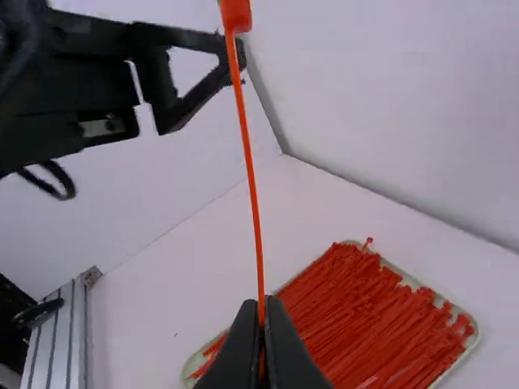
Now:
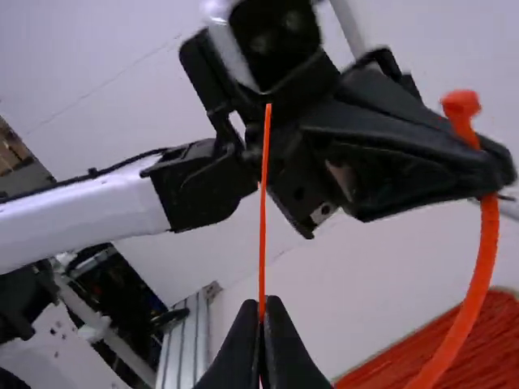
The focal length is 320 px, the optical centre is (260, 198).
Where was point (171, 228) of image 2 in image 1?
moved
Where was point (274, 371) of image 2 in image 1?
on the gripper
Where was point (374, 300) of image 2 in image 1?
[251, 265]
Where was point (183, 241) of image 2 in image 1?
[52, 225]
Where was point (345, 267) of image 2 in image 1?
[227, 239]
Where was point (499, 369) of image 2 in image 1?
[342, 306]
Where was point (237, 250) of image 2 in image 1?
[117, 231]
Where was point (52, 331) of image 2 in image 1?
out of view
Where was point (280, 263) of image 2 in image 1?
[165, 242]
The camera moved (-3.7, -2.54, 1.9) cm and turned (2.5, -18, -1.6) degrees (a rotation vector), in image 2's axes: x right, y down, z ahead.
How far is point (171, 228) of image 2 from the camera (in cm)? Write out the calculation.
Match in image 1: it moved, so can't triangulate
Estimated depth ≈ 25.5 cm
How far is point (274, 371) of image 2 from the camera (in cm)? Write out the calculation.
Match in image 1: it moves with the camera, so can't triangulate
Estimated depth ≈ 5.8 cm
